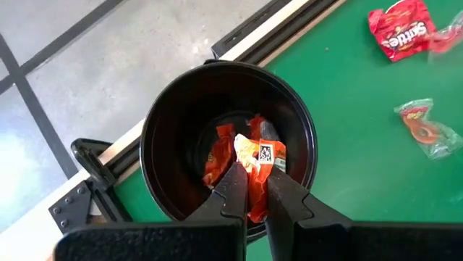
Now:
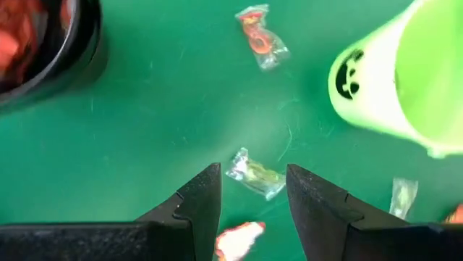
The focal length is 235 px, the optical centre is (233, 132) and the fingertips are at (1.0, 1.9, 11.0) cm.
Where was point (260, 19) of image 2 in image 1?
[425, 113]
